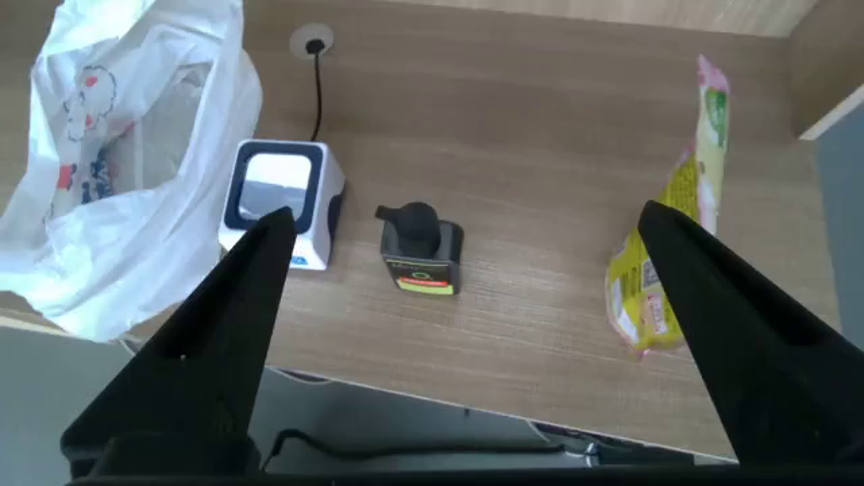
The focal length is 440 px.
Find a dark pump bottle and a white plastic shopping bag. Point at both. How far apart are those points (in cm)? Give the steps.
Dark pump bottle: pixel (421, 250), depth ~ 35.0 cm
White plastic shopping bag: pixel (115, 149), depth ~ 51.2 cm
Gap across the image ~ 38.1 cm
Depth gap = 51.2 - 35.0 = 16.2 cm
Distance = sqrt(gap across the image**2 + depth gap**2) = sqrt(38.1**2 + 16.2**2) = 41.4 cm
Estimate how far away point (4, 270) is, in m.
0.335
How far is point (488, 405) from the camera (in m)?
0.405
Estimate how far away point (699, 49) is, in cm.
52.4
